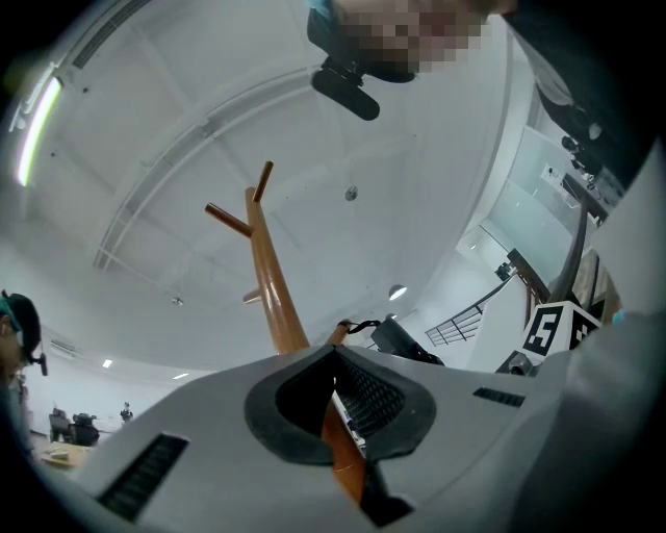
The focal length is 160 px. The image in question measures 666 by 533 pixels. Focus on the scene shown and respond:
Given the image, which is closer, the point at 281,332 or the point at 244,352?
the point at 281,332

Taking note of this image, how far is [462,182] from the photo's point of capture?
1.958 metres

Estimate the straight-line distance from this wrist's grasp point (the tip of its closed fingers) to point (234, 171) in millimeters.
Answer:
2441

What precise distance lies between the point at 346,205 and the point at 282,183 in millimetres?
1219

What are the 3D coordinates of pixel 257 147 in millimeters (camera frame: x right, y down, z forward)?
(-952, -1538, 1594)

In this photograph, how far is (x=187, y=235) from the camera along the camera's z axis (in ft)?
6.374

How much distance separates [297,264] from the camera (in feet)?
11.359

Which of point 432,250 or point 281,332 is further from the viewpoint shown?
point 432,250

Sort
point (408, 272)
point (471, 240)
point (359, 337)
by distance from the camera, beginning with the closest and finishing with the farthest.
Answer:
point (471, 240) < point (408, 272) < point (359, 337)

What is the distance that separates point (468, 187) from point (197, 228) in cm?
437.0

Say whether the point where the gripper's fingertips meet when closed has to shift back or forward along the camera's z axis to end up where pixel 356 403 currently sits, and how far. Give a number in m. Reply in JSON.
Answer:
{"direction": "back", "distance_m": 0.035}

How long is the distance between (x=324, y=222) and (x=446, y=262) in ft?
10.917

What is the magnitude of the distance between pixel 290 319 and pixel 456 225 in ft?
11.500

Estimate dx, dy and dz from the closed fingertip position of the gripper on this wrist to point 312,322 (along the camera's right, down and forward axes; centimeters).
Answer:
(-75.3, 197.6, 558.3)

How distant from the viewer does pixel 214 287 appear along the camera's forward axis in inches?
111.38

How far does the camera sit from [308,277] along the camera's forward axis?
3.913m

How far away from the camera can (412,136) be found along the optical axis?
2.131 m

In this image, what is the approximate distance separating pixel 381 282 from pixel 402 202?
2.875 meters

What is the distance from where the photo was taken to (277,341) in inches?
5.77

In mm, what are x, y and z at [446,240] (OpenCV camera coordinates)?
(2552, -609, 3036)

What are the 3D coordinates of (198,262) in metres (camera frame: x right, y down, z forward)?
(-2.410, -0.096, 2.320)

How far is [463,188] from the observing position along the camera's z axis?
2.015m

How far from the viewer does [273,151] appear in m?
1.717

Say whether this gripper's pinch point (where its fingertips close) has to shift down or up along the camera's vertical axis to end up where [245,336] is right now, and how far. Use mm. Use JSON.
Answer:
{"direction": "down", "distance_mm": 1938}

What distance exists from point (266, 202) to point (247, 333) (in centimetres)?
371.9

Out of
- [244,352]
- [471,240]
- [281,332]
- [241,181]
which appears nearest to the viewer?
[281,332]

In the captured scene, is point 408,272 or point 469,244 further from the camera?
point 408,272
